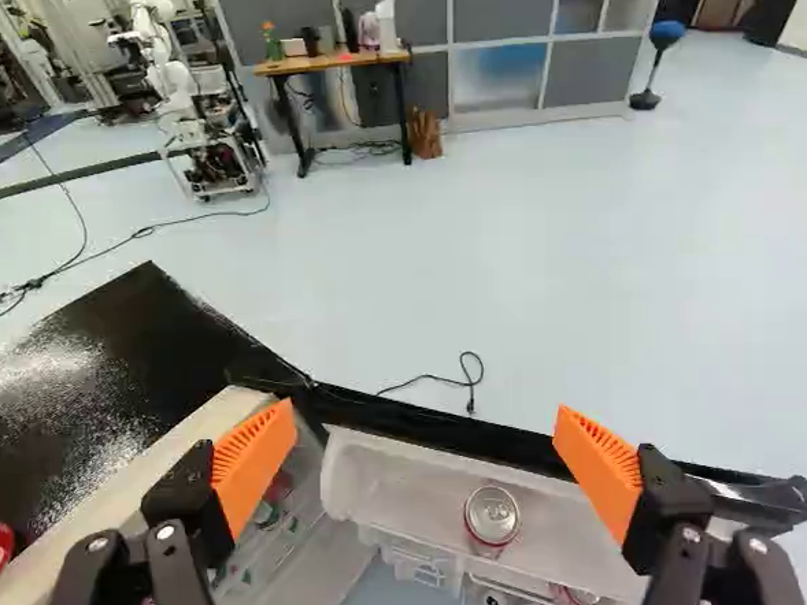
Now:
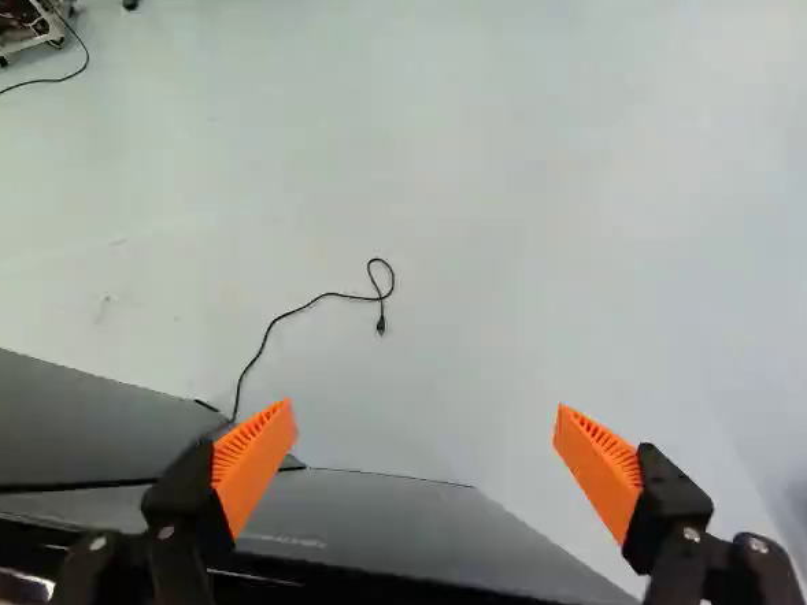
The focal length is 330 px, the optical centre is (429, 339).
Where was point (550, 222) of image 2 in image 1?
[621, 335]
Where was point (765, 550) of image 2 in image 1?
on the gripper
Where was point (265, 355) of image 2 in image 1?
hidden
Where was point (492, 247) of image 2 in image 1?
[569, 351]
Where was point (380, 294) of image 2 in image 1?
[470, 381]
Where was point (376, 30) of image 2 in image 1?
[472, 198]
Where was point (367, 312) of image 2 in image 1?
[459, 394]
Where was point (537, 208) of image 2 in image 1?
[608, 324]
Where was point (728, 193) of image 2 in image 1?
[790, 322]
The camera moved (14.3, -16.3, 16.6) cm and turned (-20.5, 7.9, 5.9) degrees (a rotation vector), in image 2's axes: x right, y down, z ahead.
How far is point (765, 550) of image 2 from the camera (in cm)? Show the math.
Same point in image 1: it moves with the camera, so can't triangulate
Depth by eye ≈ 9.6 cm
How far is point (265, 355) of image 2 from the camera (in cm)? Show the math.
Same point in image 1: hidden, so can't triangulate
Depth by eye ≈ 105.9 cm
